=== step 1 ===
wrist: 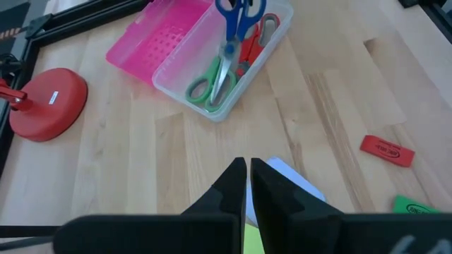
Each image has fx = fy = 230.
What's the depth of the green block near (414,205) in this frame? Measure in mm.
That's 226 millimeters.

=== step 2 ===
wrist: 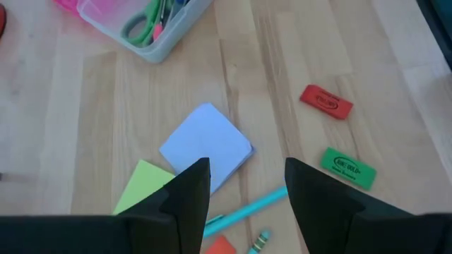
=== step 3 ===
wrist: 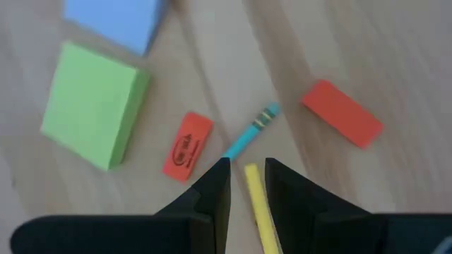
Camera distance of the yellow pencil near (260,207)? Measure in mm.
156 millimeters from the camera.

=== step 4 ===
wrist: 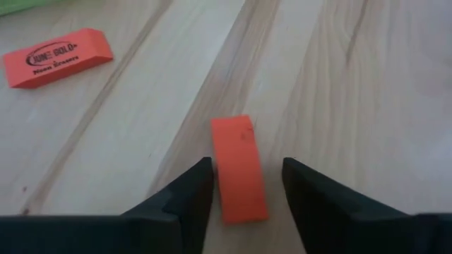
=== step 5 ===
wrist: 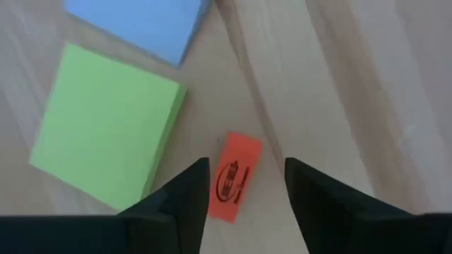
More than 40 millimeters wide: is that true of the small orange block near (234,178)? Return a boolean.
false

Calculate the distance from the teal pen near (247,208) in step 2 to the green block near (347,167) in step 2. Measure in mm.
Close to 101 millimeters.

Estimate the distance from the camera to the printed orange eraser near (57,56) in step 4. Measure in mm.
Roughly 109 millimeters from the viewpoint.

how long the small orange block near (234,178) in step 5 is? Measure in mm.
50 millimeters or so.

